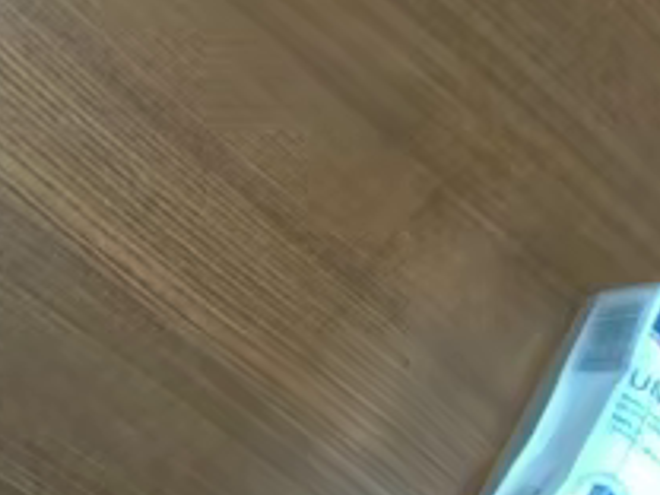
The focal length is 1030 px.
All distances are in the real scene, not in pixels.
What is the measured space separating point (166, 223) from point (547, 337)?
154 millimetres

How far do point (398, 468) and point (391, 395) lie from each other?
0.03 metres

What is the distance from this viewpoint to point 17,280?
30.9 cm

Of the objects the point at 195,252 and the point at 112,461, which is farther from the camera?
the point at 195,252

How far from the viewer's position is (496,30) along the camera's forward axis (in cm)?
40.5

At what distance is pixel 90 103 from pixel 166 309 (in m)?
0.07

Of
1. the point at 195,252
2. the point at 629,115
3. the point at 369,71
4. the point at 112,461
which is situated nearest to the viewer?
the point at 112,461

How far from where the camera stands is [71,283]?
317mm

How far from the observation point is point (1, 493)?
11.76 inches

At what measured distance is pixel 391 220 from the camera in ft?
1.22

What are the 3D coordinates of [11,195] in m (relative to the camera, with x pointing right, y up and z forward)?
(-0.099, 0.016, 0.312)

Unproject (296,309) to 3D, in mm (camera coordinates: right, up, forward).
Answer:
(-12, -21, 351)

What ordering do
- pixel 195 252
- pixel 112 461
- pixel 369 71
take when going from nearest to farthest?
1. pixel 112 461
2. pixel 195 252
3. pixel 369 71

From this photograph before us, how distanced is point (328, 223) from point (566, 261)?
10.1 centimetres

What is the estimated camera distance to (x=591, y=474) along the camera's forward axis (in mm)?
338

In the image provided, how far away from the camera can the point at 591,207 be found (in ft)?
1.36

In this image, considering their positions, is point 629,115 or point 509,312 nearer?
point 509,312

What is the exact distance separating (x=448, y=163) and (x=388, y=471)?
0.373ft

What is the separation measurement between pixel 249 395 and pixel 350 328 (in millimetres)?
44

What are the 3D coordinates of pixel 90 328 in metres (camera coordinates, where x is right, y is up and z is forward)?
(-0.076, -0.025, 0.318)

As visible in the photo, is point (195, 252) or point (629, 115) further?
point (629, 115)

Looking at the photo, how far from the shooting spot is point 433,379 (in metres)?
0.37

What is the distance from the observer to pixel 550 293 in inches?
15.73
